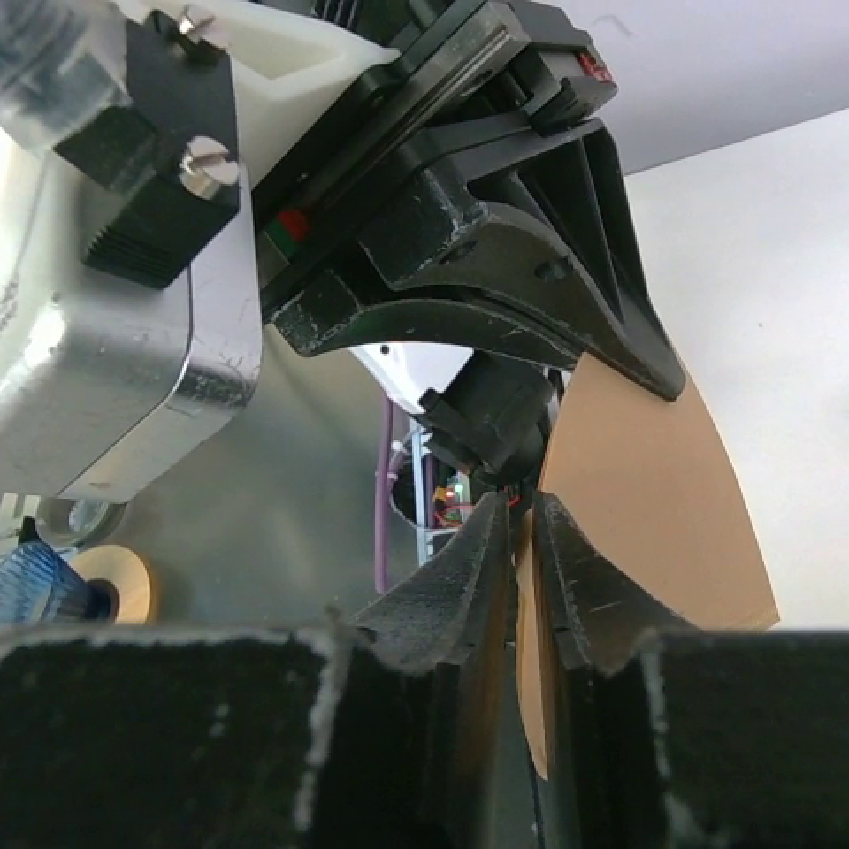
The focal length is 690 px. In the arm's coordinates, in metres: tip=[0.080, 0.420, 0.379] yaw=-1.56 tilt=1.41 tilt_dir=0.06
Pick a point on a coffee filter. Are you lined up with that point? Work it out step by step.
Coffee filter: pixel (658, 487)
Going straight down, the gripper lands at: (666, 713)
Gap right in the image ≈ 0.027 m
Gap up in the image ≈ 0.025 m
Image right, in the arm's axes = (cos(yaw), sin(yaw)) = (cos(-1.56), sin(-1.56)) = (0.011, -1.000)
Image up, in the arm's axes = (-sin(yaw), cos(yaw)) = (1.000, 0.011)
Move = gap right × image right + gap up × image up = 0.027 × (0.011, -1.000) + 0.025 × (1.000, 0.011) = (0.025, -0.027) m
Goal = tip + move = (0.080, 0.420) + (0.025, -0.027) = (0.105, 0.393) m
Length of the move = √(0.025² + (-0.027)²) = 0.037 m
Lined up (within 0.02 m)? 0.037 ≥ 0.02, so no
